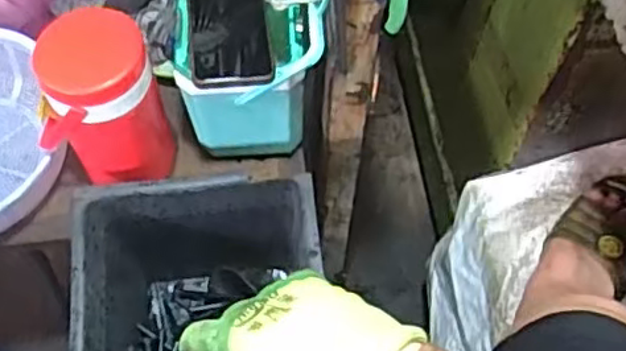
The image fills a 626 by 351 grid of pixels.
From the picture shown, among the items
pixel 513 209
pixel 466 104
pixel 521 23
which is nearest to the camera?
pixel 521 23

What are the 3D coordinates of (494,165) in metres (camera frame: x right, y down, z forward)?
(0.229, -0.014, 0.994)

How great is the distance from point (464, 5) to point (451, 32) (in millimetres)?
67

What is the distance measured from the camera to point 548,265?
828 millimetres

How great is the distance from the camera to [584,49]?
2.458 ft

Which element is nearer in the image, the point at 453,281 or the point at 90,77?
the point at 90,77

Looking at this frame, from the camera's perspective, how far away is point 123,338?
0.807 metres

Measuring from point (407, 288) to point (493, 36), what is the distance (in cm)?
49.3

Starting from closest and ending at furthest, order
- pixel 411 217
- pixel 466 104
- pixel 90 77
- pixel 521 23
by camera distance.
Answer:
pixel 90 77, pixel 521 23, pixel 466 104, pixel 411 217

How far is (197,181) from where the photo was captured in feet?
2.527

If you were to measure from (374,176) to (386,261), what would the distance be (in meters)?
0.154

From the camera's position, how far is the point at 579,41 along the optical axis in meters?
0.738

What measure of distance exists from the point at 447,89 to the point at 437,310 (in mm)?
329

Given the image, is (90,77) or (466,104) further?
(466,104)

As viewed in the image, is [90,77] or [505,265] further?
[505,265]

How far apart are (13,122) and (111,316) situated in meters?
0.279

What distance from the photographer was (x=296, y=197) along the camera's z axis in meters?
0.775

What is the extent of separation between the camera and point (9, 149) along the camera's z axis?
2.849ft

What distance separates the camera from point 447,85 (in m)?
1.154

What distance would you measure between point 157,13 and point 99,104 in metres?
0.219

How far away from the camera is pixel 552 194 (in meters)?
0.927

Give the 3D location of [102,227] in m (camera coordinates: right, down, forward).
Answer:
(-0.220, 0.054, 0.781)

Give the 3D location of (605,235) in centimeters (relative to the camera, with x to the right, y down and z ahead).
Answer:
(30.9, 6.2, 84.6)
